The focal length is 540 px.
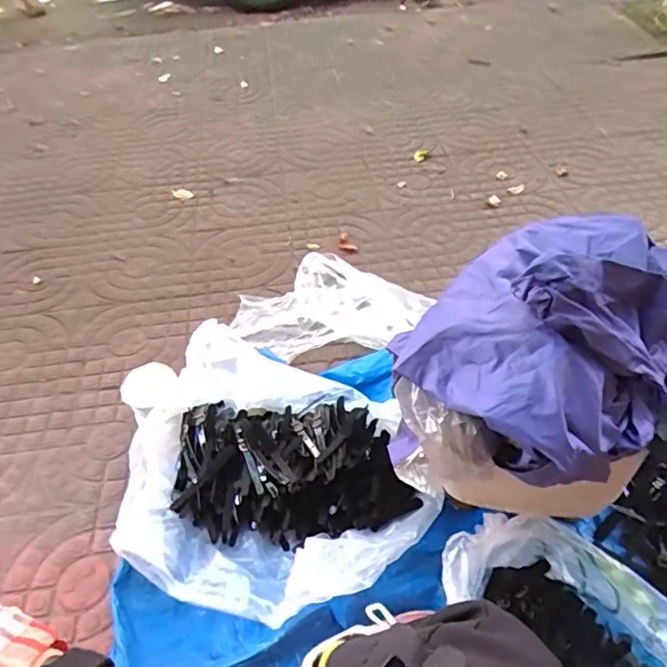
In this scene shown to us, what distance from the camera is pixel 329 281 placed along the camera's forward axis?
48.69 inches

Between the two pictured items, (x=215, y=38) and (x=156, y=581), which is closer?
(x=156, y=581)

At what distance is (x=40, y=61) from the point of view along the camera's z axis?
6.718 ft

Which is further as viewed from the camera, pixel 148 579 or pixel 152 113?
pixel 152 113

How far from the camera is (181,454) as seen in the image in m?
0.881

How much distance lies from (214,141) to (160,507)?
1300 mm

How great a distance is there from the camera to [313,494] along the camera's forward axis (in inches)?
33.10

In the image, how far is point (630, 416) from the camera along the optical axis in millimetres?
596

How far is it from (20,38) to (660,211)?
232.5 cm

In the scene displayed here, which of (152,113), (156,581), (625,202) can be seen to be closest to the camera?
(156,581)

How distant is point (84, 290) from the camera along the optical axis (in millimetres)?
1264

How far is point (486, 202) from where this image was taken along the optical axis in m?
1.495

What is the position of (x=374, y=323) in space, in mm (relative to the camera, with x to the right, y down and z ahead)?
(84, -21, 1113)

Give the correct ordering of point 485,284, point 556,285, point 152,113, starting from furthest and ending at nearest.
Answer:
point 152,113 > point 485,284 > point 556,285

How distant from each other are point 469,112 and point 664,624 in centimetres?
164.0

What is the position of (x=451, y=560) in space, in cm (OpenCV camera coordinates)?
(15.6, 29.8, 71.3)

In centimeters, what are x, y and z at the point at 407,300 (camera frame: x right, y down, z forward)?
(15.9, -7.1, 116.8)

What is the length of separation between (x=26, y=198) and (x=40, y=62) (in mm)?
869

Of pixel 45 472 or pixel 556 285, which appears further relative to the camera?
pixel 45 472

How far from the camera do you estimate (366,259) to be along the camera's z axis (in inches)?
52.12

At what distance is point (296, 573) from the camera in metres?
0.718

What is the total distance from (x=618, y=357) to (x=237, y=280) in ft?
2.923

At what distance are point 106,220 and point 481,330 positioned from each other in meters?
1.184
